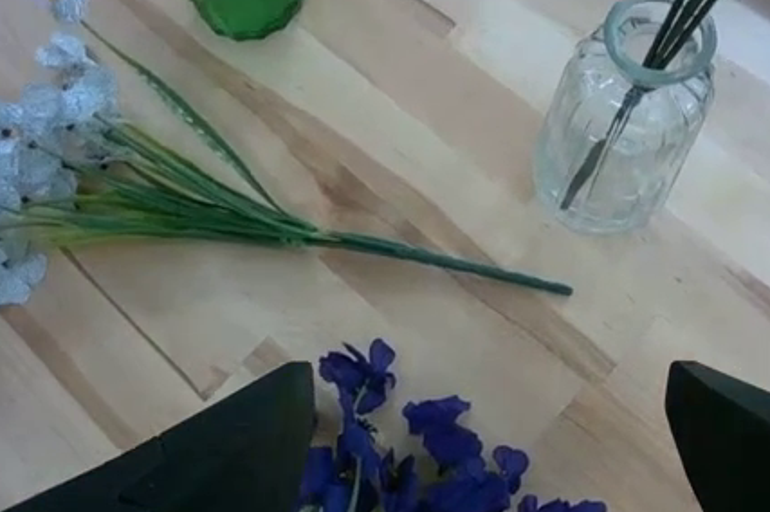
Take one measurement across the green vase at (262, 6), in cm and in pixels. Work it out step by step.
Real span ≈ 5.4 cm
Edge pixels: (197, 6), (300, 6)
Span in the image = 300 - 197 = 103 px
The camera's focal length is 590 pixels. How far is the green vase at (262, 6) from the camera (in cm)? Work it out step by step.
Depth = focal length · real span / span in the image = 590 · 5.4 / 103 = 30.9 cm
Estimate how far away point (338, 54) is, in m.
0.320
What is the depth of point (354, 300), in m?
0.287
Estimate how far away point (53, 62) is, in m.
0.316
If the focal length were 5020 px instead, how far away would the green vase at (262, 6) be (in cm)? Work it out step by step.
Depth = focal length · real span / span in the image = 5020 · 5.4 / 103 = 263.2 cm
